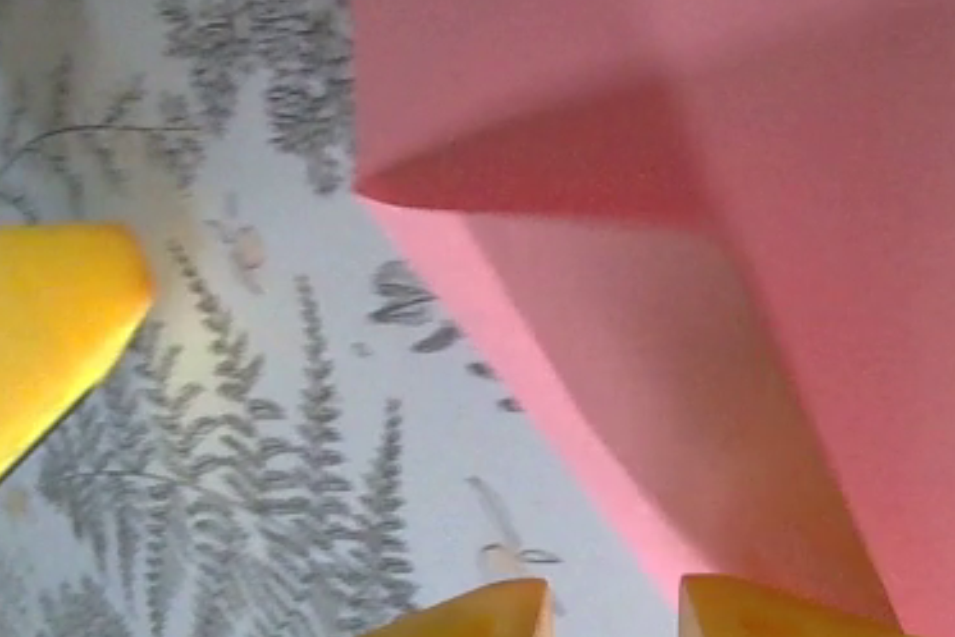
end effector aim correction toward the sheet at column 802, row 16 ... 0.019 m to the right / 0.050 m up
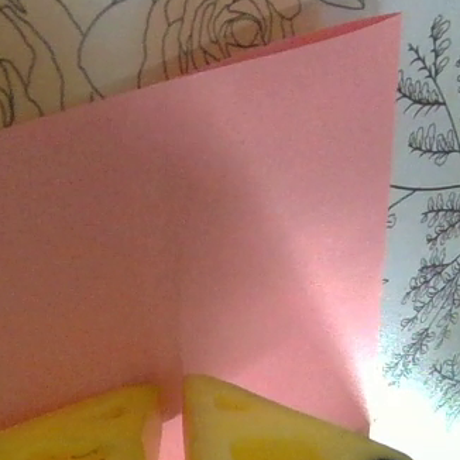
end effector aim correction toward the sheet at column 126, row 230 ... 0.006 m to the left / 0.036 m up
